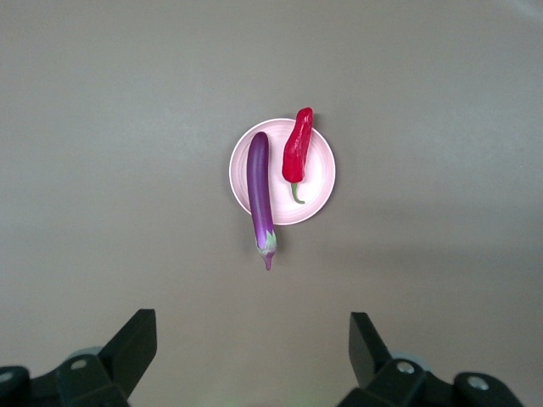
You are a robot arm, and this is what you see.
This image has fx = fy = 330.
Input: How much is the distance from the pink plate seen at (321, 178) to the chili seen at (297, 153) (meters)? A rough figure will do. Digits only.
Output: 0.08
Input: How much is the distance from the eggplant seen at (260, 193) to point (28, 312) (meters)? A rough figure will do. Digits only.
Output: 0.58
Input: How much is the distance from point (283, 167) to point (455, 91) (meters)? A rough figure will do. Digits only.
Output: 0.35
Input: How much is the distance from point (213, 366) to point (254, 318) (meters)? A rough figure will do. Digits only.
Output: 0.14
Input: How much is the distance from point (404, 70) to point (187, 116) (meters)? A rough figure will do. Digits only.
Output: 0.42
